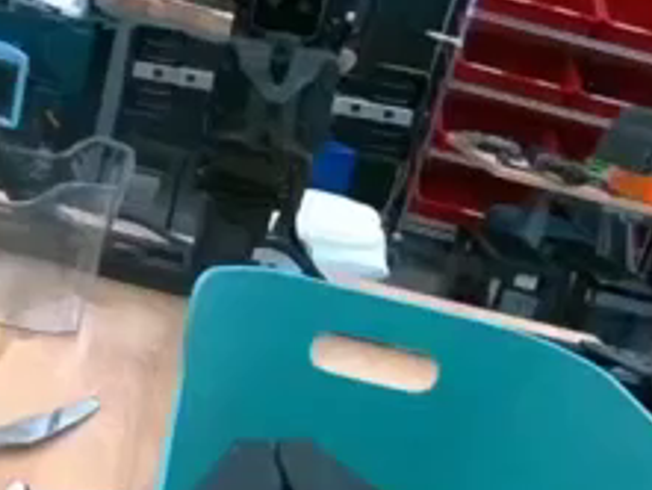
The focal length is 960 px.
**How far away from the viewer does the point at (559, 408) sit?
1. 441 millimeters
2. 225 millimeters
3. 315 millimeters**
1. 441 millimeters

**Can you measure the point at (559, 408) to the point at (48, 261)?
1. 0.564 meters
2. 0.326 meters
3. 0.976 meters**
2. 0.326 meters

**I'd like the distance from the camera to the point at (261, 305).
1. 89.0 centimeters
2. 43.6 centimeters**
2. 43.6 centimeters

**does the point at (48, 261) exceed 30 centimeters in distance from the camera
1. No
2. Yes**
2. Yes

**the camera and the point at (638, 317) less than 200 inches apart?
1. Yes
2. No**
1. Yes

